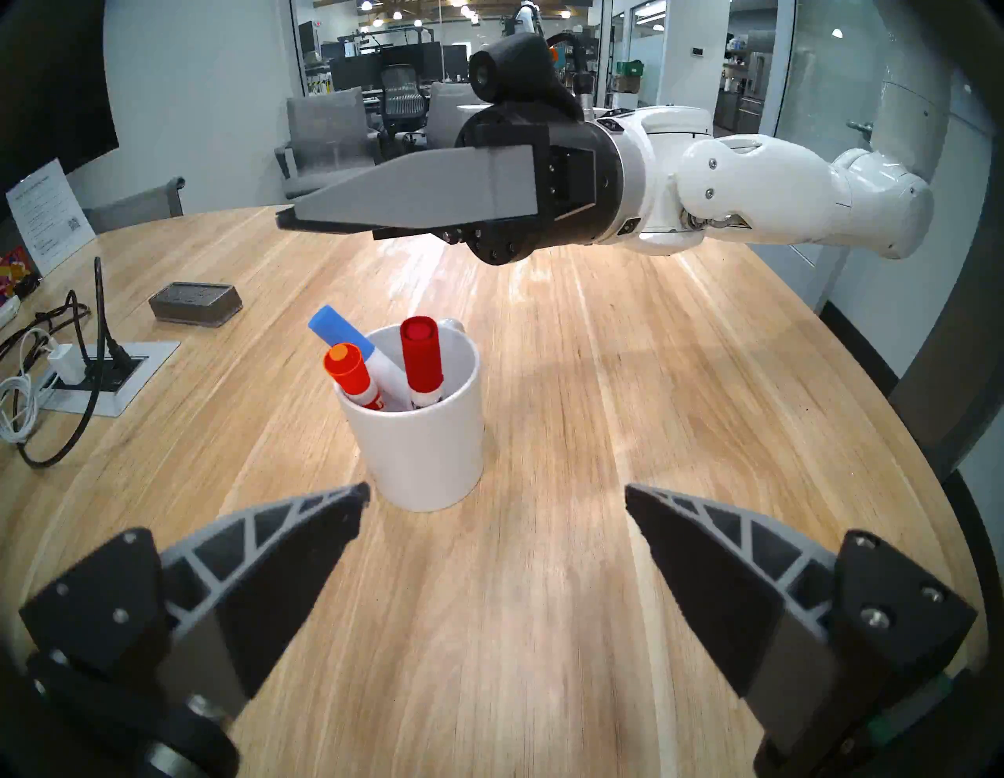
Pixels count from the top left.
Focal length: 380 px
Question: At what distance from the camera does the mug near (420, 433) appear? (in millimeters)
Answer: 197 millimeters.

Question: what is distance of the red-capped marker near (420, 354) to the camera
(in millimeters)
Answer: 168 millimeters.

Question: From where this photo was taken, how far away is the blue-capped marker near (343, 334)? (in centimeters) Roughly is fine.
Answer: 18 centimeters.

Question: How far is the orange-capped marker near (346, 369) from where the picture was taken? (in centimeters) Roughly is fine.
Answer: 17 centimeters.

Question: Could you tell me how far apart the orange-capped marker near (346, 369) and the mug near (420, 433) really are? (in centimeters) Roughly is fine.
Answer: 5 centimeters.

